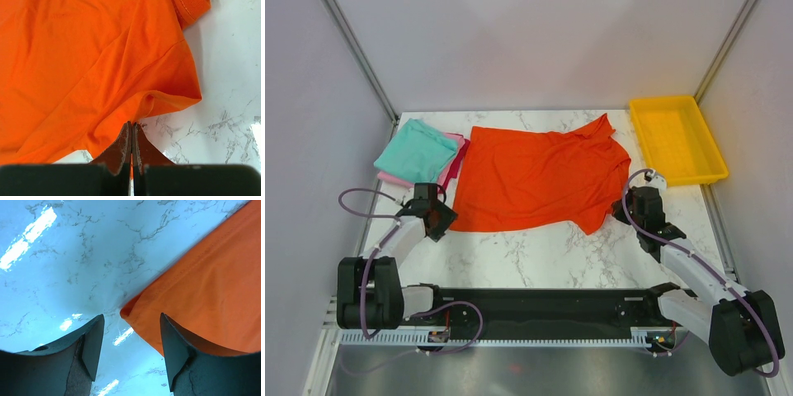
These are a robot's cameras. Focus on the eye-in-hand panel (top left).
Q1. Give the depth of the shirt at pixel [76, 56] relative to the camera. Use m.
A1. Roughly 0.290 m.

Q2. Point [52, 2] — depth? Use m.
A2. It's about 0.321 m away.

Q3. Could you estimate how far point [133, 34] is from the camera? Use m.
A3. Approximately 0.221 m.

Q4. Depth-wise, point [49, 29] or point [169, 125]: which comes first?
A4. point [169, 125]

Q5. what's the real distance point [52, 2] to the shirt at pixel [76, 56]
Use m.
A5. Just about 0.111 m.

